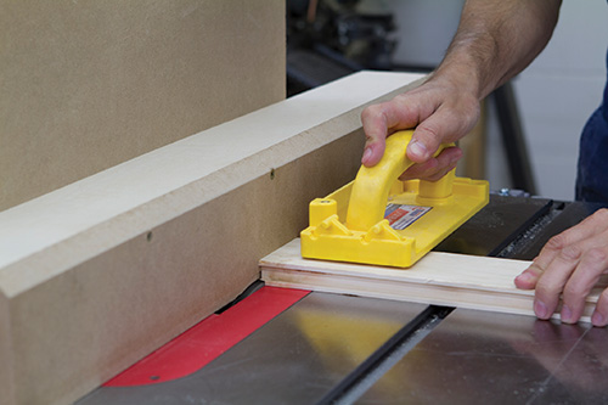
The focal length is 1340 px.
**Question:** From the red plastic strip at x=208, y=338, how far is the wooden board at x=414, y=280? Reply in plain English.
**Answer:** A string stretched from the red plastic strip at x=208, y=338 to the wooden board at x=414, y=280 would measure 17.5 centimetres.

